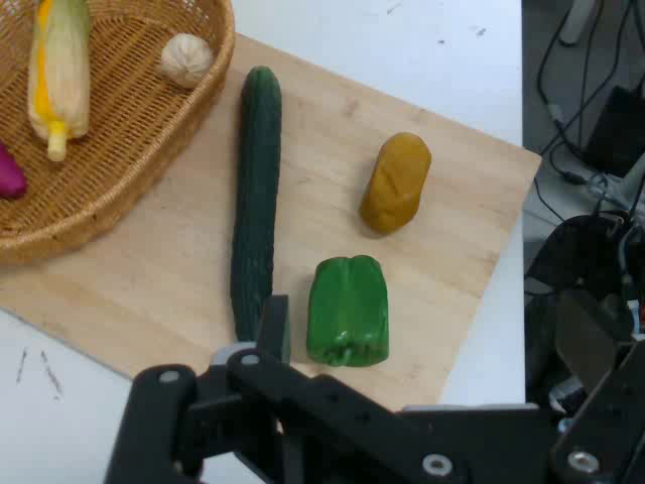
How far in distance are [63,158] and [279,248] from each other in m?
0.20

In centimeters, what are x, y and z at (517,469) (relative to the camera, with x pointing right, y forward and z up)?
(3.2, 10.1, -3.8)

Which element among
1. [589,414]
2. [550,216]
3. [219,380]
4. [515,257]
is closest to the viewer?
[589,414]

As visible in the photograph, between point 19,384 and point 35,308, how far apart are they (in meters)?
0.06

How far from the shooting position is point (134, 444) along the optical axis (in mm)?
106

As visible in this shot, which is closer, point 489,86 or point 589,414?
point 589,414

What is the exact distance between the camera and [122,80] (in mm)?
602

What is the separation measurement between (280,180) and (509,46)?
290 millimetres

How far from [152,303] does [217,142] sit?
16.6cm

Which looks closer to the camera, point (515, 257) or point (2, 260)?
point (2, 260)

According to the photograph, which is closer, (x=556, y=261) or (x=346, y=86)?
(x=346, y=86)

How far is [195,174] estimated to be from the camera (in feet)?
1.81

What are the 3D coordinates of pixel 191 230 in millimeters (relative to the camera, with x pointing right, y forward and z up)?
(-113, 526, 9)

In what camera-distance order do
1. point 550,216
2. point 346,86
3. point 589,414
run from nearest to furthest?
point 589,414
point 346,86
point 550,216

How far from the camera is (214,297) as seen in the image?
1.630ft

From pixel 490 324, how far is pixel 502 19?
35.1cm

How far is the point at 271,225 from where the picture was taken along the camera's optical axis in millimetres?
507

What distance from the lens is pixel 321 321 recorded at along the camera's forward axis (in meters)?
0.45

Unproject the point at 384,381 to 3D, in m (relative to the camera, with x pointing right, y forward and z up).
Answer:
(0.047, 0.468, -0.108)

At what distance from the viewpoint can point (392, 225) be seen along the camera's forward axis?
0.51m

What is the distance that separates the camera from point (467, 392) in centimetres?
47.0

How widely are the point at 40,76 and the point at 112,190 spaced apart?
148mm

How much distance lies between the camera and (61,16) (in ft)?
1.82
